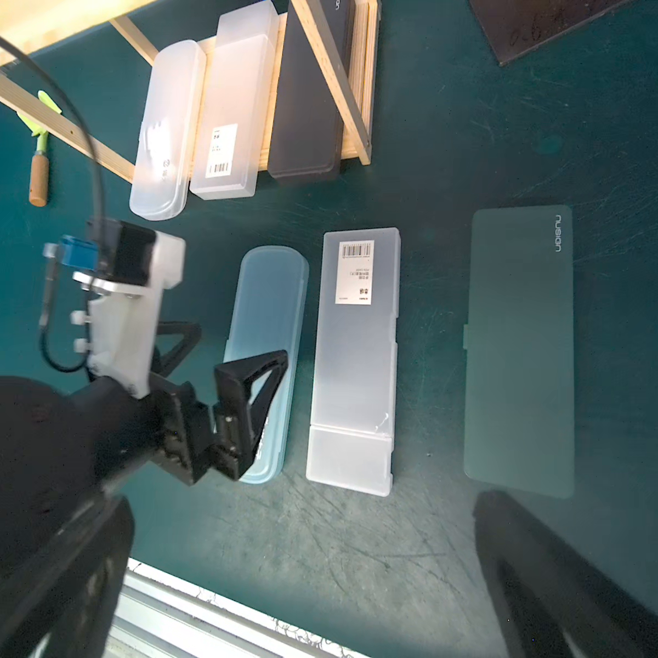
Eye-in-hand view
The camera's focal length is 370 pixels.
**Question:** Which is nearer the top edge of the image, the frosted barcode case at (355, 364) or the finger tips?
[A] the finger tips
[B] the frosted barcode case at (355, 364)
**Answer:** B

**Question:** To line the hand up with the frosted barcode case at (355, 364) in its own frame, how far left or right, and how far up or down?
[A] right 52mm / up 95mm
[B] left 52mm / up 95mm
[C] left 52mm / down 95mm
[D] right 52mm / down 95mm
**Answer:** D

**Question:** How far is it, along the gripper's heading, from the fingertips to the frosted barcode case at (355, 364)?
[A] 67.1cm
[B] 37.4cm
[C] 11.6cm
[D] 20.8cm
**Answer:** D

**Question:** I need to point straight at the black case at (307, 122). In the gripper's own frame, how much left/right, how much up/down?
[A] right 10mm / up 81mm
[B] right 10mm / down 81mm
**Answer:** A

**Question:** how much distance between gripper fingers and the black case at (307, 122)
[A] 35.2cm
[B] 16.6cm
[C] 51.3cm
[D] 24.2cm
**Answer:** A

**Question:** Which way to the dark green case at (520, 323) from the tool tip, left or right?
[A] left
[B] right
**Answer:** B

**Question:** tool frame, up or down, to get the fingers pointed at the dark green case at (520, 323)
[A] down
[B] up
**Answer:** A

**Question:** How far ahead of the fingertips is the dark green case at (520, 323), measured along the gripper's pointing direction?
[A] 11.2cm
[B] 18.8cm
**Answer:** B

